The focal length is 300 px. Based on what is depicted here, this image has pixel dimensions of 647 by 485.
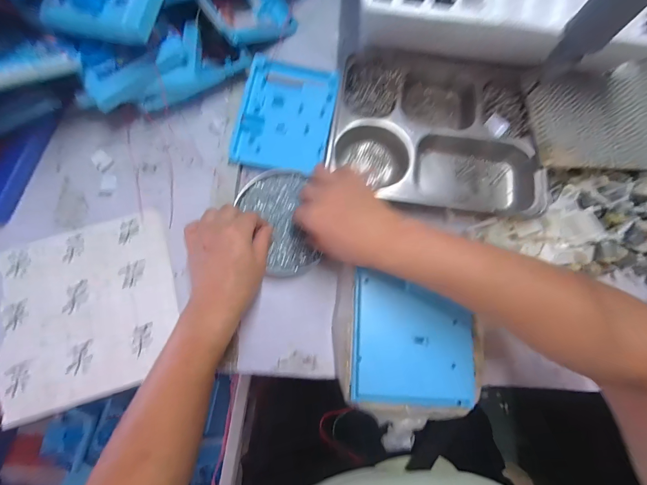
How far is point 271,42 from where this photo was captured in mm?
439

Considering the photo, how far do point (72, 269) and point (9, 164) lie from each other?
17.9cm

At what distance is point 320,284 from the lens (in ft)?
1.243

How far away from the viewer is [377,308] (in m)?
0.324

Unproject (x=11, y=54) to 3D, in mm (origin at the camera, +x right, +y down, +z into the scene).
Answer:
(-345, -209, 327)

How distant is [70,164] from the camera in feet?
1.353

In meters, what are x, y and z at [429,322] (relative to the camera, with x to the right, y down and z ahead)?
(0.114, 0.086, 0.319)

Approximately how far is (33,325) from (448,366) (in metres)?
0.492

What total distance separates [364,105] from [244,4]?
0.239m

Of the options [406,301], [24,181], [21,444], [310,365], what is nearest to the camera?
[406,301]

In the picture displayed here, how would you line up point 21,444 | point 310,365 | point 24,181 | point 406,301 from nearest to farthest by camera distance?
point 406,301, point 310,365, point 24,181, point 21,444

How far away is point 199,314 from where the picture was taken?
27.7 cm

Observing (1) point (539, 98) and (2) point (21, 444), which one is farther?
(2) point (21, 444)

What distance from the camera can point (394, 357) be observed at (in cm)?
31.4

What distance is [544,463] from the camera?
2.893ft

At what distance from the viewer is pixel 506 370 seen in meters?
0.363

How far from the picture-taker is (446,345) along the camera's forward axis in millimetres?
315

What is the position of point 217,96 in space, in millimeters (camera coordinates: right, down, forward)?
(-156, -215, 434)

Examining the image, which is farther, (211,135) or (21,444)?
(21,444)

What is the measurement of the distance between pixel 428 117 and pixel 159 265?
1.405ft

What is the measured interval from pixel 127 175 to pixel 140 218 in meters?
0.068

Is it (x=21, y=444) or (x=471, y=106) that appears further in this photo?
(x=21, y=444)

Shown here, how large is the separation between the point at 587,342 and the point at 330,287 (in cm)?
24.5
